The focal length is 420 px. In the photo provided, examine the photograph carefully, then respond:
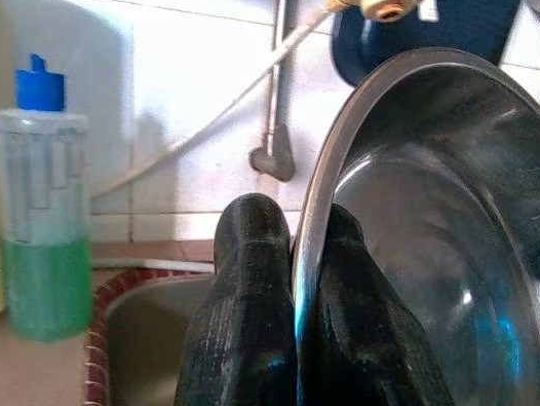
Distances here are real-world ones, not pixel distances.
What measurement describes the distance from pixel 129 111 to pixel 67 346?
259 millimetres

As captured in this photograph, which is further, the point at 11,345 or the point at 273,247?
the point at 11,345

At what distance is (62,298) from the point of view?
0.302 metres

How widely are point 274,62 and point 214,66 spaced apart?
9.9 centimetres

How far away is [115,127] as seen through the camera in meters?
0.453

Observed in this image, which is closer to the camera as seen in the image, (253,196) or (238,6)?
(253,196)

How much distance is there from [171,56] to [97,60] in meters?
0.080

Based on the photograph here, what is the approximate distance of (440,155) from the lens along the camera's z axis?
0.170 meters

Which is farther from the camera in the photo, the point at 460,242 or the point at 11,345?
the point at 11,345

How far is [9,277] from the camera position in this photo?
0.942ft

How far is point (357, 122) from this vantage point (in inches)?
3.52

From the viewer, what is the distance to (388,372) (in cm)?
5.7

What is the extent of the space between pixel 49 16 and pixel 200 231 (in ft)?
0.943

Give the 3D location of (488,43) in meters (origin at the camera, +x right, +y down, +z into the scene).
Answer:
(0.296, -0.217, 0.561)

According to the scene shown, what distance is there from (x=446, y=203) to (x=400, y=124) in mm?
47

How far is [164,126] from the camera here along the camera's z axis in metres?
0.474

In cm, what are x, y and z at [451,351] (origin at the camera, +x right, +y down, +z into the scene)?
(7.5, 6.1, 17.1)

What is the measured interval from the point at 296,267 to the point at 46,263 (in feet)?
0.894

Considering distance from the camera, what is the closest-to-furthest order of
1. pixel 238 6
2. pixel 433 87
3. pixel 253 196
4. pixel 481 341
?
pixel 253 196
pixel 433 87
pixel 481 341
pixel 238 6

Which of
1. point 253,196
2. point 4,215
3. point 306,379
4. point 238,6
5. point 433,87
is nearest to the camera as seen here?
point 306,379

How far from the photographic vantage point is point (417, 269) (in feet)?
0.545

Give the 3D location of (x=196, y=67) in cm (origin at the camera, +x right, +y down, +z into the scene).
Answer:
(-8.5, -15.7, 47.2)

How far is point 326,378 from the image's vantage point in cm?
6.3
